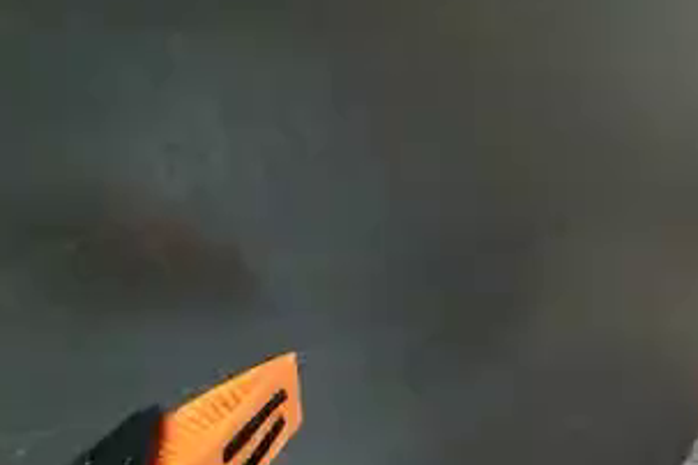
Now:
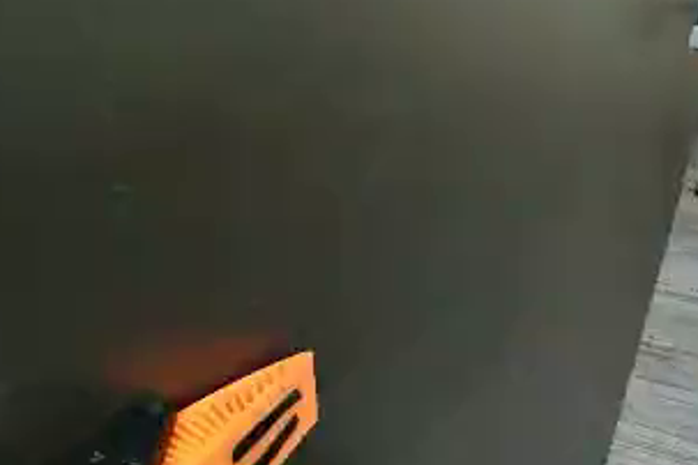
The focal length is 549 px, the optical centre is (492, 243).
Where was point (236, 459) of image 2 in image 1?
on the gripper
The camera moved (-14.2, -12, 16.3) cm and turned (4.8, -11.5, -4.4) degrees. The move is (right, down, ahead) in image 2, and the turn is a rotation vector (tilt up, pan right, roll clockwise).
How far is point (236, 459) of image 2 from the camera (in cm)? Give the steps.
Same point in image 1: it moves with the camera, so can't triangulate
Estimated depth ≈ 15.0 cm
